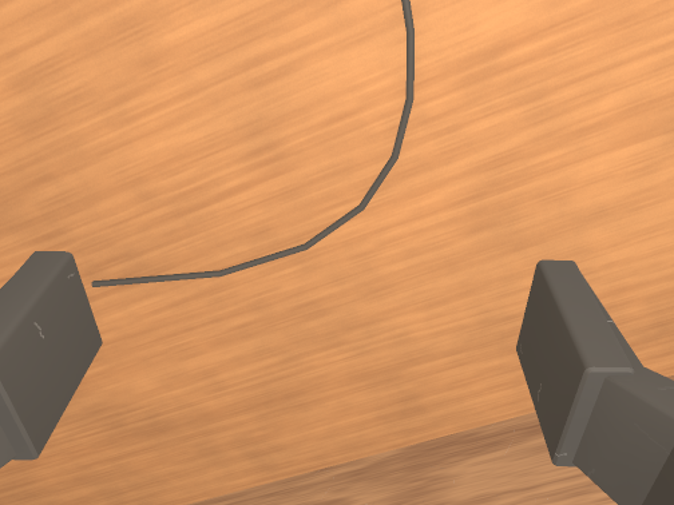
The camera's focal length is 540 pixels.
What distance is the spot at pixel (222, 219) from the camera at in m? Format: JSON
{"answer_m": 0.302}
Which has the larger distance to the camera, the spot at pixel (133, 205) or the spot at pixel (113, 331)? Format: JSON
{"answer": "spot at pixel (113, 331)"}
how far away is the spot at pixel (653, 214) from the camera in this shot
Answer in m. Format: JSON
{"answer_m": 0.292}
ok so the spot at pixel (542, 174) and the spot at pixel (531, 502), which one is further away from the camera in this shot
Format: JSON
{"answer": "spot at pixel (531, 502)"}
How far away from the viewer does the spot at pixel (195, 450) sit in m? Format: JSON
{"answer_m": 0.428}
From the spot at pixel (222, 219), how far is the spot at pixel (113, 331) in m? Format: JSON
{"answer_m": 0.117}
